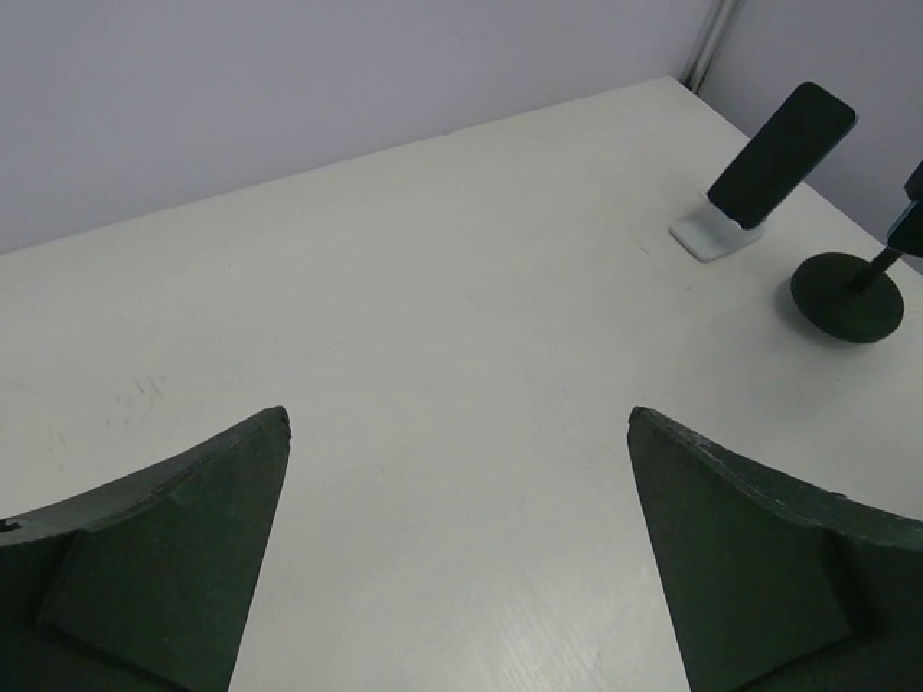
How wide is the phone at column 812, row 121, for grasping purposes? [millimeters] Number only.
68
